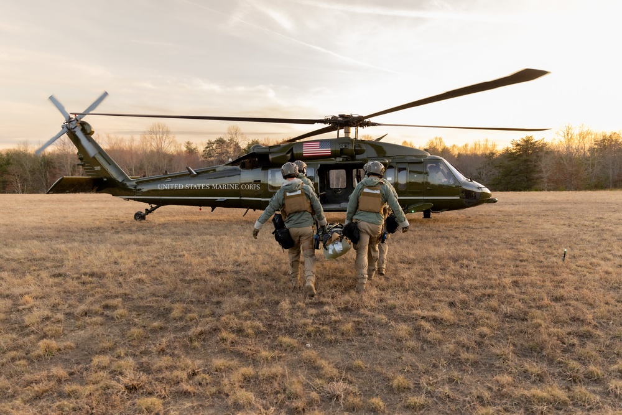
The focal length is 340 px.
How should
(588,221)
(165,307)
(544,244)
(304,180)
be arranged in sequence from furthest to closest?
(588,221)
(544,244)
(304,180)
(165,307)

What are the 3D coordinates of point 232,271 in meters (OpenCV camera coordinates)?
(-1.46, 1.20, 6.44)

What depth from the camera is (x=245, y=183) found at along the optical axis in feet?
37.5

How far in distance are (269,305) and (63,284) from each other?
3611 millimetres

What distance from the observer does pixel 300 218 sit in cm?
541

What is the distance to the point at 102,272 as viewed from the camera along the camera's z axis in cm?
634

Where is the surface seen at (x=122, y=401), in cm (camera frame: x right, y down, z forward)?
(-153, 157, 278)

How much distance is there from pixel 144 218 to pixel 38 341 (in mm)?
10050

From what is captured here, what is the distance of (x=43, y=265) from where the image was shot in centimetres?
680

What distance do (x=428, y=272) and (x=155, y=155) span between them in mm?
50633

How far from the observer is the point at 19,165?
47.6m

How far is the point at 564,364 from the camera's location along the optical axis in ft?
10.7

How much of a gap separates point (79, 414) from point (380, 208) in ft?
14.2

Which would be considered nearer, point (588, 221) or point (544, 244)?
point (544, 244)

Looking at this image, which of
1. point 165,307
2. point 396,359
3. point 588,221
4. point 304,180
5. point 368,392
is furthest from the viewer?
point 588,221

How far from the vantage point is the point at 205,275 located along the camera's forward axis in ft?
20.0

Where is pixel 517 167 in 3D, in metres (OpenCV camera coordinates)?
(24.26, -4.74, 40.28)

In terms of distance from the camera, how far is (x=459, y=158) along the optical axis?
2790 inches

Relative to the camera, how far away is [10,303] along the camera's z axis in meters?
4.85

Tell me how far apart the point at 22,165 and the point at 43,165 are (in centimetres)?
234

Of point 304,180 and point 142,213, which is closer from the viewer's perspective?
point 304,180

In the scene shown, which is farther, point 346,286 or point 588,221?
point 588,221

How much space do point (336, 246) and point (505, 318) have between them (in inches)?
95.5
